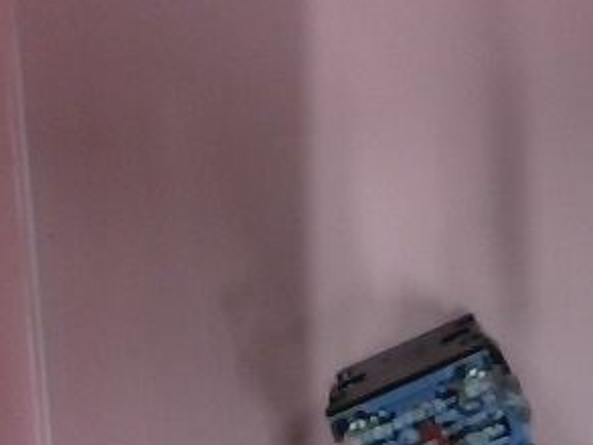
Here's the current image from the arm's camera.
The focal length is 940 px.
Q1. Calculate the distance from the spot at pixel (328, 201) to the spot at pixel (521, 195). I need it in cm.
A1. 3.9 cm

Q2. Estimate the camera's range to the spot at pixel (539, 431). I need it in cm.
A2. 19.8 cm

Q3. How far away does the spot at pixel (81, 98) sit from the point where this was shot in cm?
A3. 19.4 cm

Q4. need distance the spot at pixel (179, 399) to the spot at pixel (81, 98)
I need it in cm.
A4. 6.6 cm

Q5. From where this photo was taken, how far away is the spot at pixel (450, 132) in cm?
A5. 19.0 cm

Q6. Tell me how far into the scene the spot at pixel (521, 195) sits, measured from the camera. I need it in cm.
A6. 19.1 cm

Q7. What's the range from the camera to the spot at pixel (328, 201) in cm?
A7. 19.4 cm

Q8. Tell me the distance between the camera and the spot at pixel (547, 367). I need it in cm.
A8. 19.6 cm

